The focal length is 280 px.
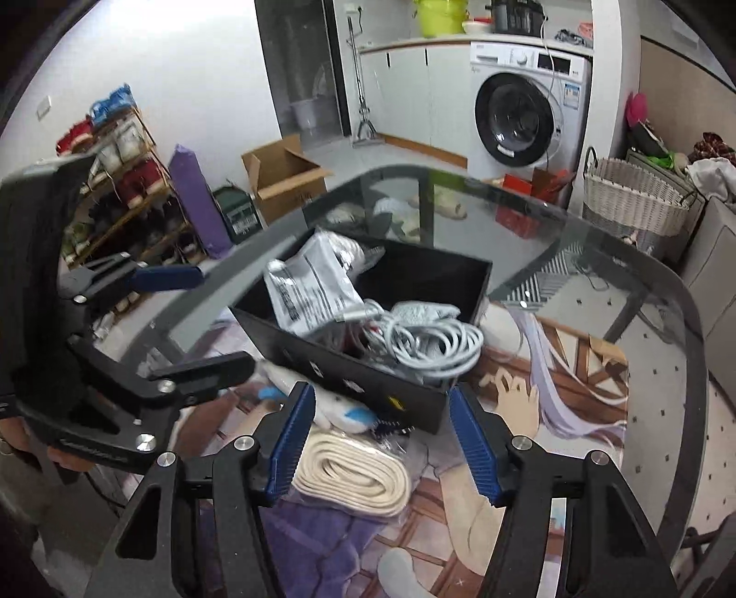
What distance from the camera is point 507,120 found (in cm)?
102.2

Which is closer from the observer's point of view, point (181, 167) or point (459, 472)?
point (459, 472)

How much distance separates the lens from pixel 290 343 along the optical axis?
189 mm

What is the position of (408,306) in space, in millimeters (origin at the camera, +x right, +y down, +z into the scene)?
(23, -11, 244)

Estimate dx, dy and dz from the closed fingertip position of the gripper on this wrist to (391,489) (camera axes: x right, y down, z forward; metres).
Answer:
(0.005, 0.074, 0.031)

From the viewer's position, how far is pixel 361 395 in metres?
0.193

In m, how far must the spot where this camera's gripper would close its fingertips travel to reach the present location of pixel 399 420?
0.084

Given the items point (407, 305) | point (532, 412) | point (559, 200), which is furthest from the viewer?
point (559, 200)

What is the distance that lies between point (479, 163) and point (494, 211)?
1.079 metres

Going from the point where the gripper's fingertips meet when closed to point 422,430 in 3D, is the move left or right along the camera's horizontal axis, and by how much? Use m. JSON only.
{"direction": "right", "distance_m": 0.030}

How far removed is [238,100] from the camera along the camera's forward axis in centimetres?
95.3

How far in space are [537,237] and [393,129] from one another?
1940 millimetres

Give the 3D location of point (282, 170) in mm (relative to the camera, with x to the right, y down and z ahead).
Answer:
(-520, -781, 1273)

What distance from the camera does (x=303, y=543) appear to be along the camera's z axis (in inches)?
5.84

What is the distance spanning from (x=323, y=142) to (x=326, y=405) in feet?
8.242

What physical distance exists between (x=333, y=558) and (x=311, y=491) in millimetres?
55

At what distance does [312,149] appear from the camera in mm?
2072

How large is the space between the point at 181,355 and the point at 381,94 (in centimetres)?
227.5

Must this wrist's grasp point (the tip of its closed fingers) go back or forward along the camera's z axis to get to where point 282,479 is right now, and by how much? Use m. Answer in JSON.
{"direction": "back", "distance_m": 0.060}

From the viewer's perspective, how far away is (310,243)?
8.61 inches

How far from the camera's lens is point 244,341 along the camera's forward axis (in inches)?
10.66

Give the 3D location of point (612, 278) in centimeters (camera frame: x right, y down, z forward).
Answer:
(36.0, -6.3, 32.9)

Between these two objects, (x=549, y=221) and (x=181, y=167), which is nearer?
(x=549, y=221)

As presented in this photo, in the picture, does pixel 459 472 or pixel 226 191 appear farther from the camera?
pixel 226 191

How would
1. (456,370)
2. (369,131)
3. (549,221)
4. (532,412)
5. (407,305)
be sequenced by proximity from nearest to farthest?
(456,370) < (532,412) < (407,305) < (549,221) < (369,131)

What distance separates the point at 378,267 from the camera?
0.833 ft

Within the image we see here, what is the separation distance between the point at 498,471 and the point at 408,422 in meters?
0.139
